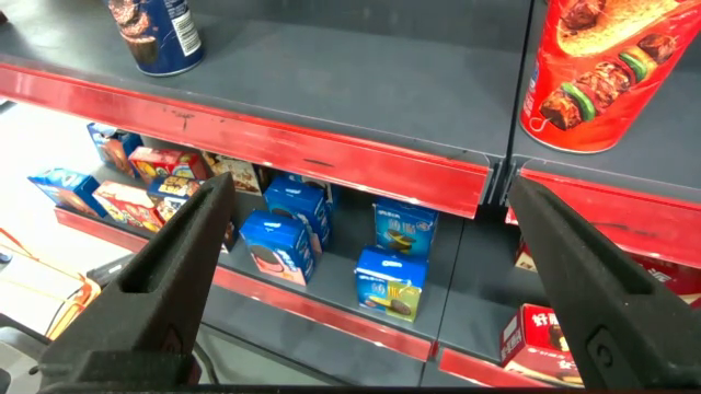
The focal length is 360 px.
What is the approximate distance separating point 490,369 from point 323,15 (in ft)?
1.764

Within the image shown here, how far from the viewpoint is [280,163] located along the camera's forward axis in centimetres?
30.6

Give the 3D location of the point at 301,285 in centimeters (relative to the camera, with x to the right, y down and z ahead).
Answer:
(-8.4, 15.4, 62.7)

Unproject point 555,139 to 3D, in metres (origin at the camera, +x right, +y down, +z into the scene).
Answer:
(0.137, -0.038, 0.236)

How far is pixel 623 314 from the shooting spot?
0.230ft

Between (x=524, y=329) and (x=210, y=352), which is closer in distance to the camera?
(x=524, y=329)

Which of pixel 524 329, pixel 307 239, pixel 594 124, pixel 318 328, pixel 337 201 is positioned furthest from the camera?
pixel 318 328

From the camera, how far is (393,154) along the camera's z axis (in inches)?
10.33

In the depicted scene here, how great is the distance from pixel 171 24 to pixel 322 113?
0.160 metres

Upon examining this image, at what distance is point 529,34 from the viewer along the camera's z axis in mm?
346

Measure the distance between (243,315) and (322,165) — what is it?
83.7 cm

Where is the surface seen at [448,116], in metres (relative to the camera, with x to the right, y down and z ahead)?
(0.076, -0.062, 0.273)

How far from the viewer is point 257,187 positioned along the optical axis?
29.16 inches

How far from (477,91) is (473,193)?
3.69 inches

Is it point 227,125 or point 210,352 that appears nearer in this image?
point 227,125

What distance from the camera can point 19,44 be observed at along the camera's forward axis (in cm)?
41.5

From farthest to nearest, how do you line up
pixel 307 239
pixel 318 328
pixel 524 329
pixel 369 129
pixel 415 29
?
pixel 318 328 > pixel 307 239 > pixel 524 329 > pixel 415 29 > pixel 369 129

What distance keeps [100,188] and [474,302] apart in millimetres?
732

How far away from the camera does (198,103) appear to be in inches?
12.63

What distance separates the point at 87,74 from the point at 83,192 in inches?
18.53

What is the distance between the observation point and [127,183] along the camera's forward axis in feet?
2.699

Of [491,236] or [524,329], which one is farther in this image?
[491,236]

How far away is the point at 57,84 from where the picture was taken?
366mm
